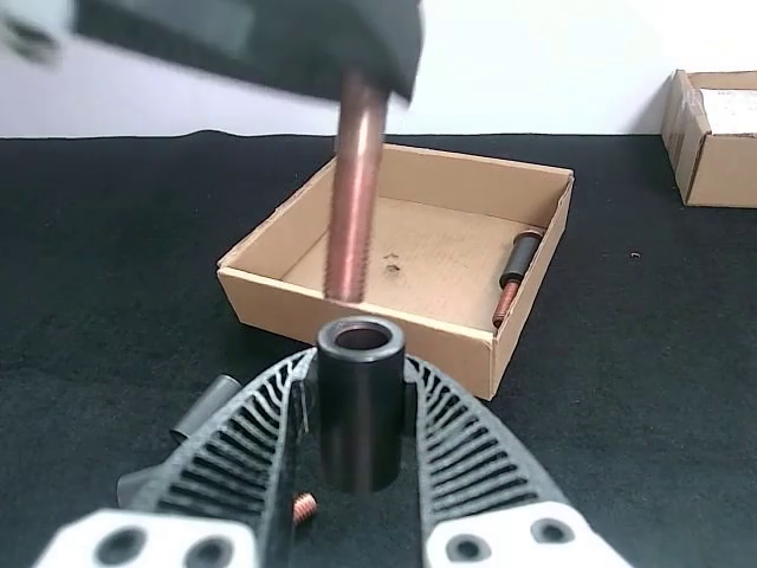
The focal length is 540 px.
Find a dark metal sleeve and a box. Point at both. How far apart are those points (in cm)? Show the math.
Dark metal sleeve: pixel (353, 426), depth ~ 11.7 cm
Box: pixel (451, 213), depth ~ 38.7 cm
Gap in the image plane ~ 9.9 cm
Depth gap = 38.7 - 11.7 = 27.0 cm
Total distance = sqrt(gap in the image plane**2 + depth gap**2) = sqrt(9.9**2 + 27.0**2) = 28.8 cm
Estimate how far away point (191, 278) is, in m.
0.380
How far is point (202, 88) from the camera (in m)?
0.514
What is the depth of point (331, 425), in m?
0.119
